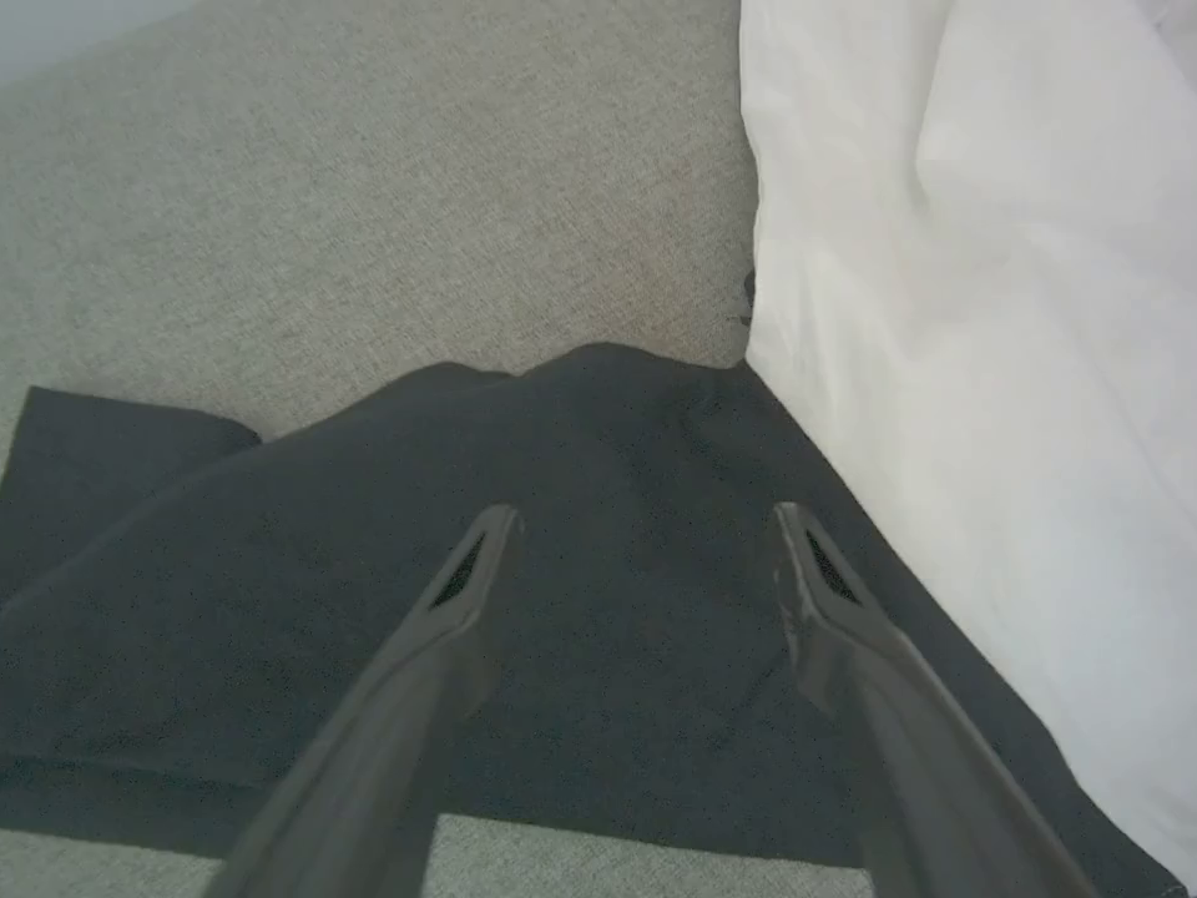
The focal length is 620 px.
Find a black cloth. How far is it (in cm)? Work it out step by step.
Location: (203, 563)
Edges: (522, 821), (542, 366)
Size in pixels = √((542 − 522)² + (821 − 366)²) = 455 px
Real size ≈ 13.0 cm
Distance = focal length × real size / size in pixels = 620 × 13.0 / 455 = 17.7 cm
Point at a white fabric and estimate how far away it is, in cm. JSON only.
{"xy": [1156, 484], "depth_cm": 16.4}
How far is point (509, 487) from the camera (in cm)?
18.5
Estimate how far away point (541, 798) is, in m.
0.164
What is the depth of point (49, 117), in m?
0.225
